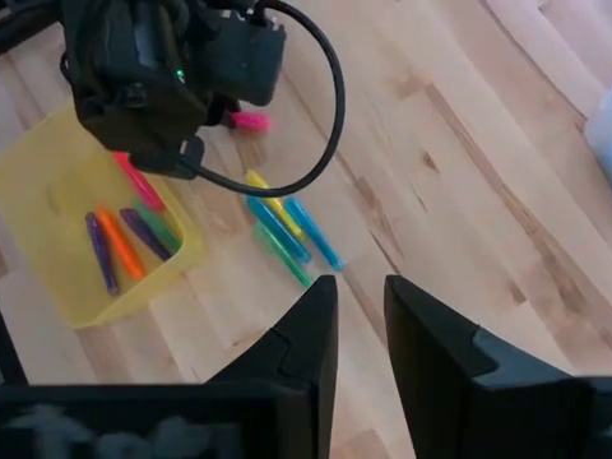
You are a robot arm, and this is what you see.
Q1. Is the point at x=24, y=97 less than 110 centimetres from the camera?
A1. yep

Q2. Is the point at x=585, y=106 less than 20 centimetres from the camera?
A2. nope

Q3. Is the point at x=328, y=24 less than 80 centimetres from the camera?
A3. yep

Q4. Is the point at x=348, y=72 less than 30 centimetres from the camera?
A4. nope

